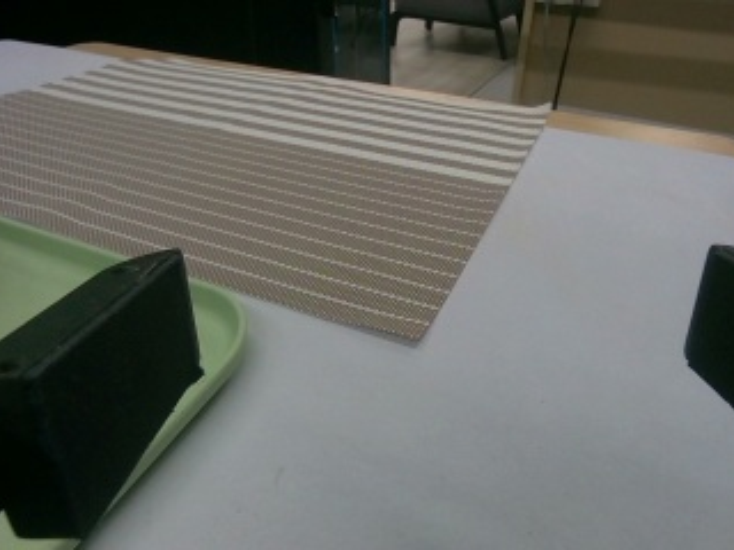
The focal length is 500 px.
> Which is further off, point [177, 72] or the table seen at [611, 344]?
Point [177, 72], I'd say.
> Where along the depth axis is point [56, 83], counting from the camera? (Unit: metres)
Approximately 0.492 metres.
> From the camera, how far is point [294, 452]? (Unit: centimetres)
Point [294, 452] sits about 16.8 centimetres away.
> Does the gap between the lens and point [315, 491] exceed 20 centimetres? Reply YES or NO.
NO
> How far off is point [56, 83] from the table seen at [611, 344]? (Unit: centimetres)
It's about 53.5 centimetres.
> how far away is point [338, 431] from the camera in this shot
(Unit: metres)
Looks like 0.174 metres.
